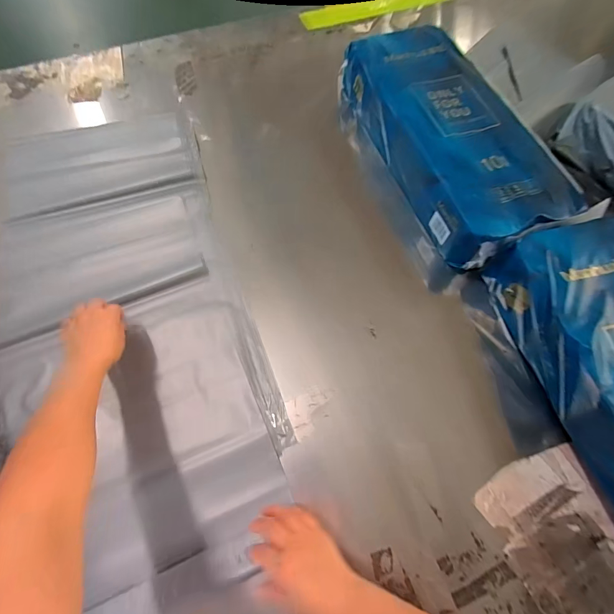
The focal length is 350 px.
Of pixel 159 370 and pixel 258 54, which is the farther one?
pixel 258 54

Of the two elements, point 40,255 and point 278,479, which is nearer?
point 278,479

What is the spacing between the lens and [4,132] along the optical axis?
0.744 m

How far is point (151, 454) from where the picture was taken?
0.517m

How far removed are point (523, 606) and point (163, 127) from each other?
1015mm

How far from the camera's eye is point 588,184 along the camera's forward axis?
74.0 centimetres

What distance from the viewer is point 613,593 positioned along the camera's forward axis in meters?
0.469

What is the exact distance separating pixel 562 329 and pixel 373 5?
0.946 meters

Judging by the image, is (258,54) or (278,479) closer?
(278,479)

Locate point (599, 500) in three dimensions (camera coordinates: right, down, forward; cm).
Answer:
(42.0, 27.9, 50.6)

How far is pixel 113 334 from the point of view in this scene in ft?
1.569

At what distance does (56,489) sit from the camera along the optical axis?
289mm

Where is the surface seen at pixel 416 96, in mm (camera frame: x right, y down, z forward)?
(207, -399, 668)

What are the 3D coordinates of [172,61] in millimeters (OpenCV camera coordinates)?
(-327, -596, 854)

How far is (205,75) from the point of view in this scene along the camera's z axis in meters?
0.835

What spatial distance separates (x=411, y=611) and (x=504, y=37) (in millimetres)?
1202

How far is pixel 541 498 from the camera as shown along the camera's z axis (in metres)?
0.507

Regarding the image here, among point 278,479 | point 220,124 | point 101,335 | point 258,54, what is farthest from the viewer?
point 258,54

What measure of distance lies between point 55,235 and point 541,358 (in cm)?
82.9

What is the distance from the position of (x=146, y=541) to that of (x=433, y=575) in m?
0.384

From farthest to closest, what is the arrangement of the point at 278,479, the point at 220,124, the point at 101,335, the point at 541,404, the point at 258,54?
the point at 258,54
the point at 220,124
the point at 541,404
the point at 278,479
the point at 101,335

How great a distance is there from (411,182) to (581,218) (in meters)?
0.282

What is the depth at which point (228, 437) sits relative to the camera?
0.525 m
